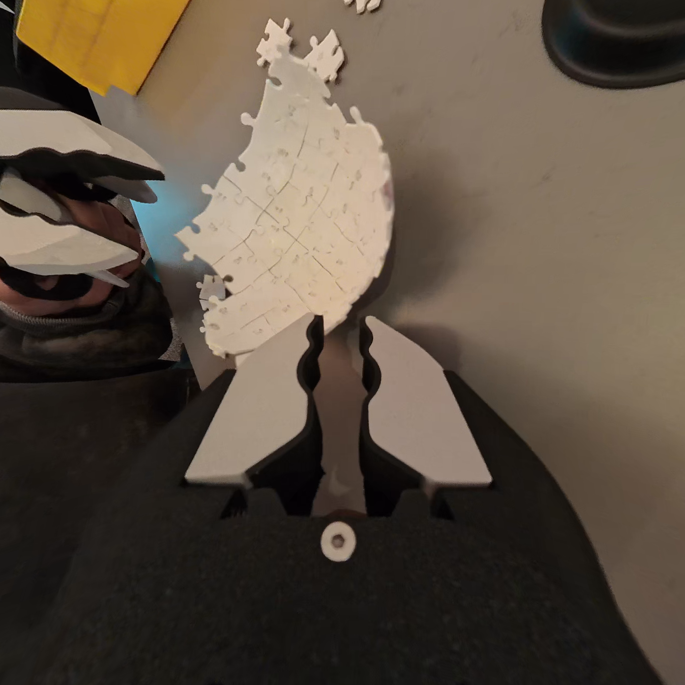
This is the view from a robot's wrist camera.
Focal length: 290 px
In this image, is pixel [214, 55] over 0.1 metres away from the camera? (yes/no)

yes

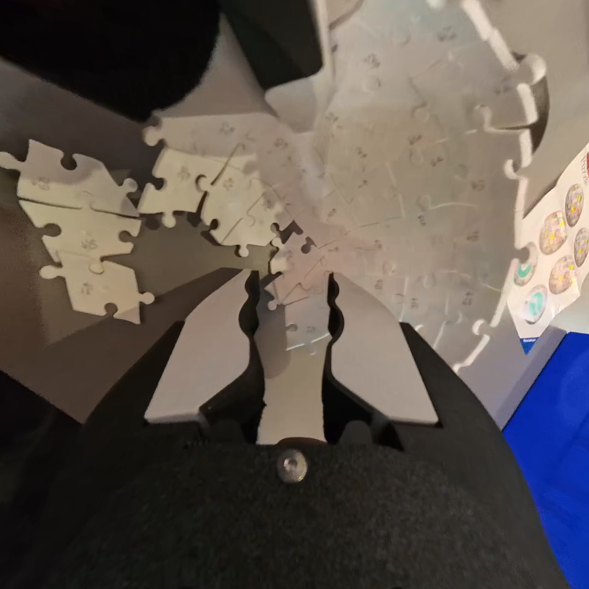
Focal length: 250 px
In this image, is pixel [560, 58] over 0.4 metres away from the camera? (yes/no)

no

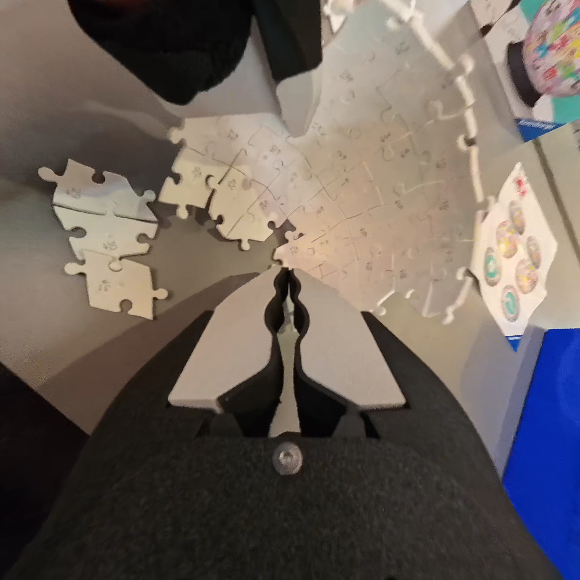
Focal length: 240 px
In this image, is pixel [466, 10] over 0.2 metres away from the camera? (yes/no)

yes

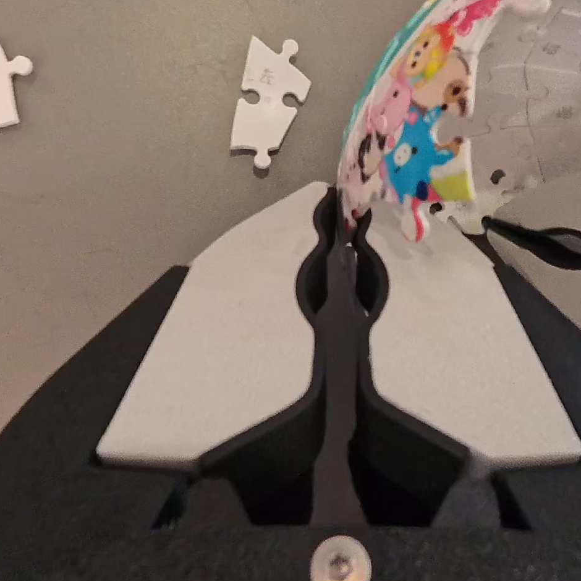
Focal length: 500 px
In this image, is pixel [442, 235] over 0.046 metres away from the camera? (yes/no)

yes

